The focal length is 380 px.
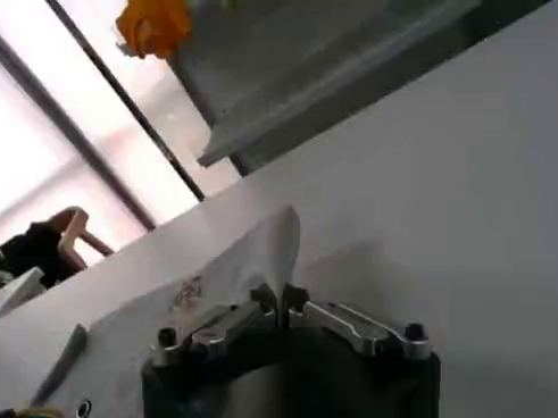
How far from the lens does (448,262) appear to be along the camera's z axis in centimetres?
22.5

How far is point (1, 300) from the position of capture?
0.831 m

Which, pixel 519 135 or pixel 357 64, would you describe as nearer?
pixel 519 135

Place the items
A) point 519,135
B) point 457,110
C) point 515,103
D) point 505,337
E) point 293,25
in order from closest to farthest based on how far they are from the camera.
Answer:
1. point 505,337
2. point 519,135
3. point 515,103
4. point 457,110
5. point 293,25

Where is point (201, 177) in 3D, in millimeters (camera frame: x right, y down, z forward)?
(-370, -148, 1791)

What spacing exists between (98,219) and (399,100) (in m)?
1.929

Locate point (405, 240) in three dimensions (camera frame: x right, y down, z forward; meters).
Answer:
(0.087, 0.022, 0.261)

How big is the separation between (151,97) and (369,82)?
923 millimetres

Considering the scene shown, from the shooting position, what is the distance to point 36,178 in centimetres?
191.4

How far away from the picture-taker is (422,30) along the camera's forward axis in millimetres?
940

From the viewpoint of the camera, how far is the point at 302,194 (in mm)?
406

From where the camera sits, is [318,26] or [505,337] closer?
[505,337]

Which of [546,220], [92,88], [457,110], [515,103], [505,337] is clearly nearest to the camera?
[505,337]

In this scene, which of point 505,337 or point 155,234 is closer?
point 505,337

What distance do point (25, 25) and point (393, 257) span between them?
6.208 ft

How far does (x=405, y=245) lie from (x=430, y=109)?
0.203 metres

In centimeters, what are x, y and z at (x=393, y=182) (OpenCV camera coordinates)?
(9.8, -2.3, 32.6)

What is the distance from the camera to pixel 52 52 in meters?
1.588

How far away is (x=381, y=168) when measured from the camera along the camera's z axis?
35.7 cm

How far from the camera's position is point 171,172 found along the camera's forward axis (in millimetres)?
1819

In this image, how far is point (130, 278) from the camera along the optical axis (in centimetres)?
49.4

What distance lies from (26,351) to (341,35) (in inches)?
49.49

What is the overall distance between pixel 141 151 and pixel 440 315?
70.02 inches
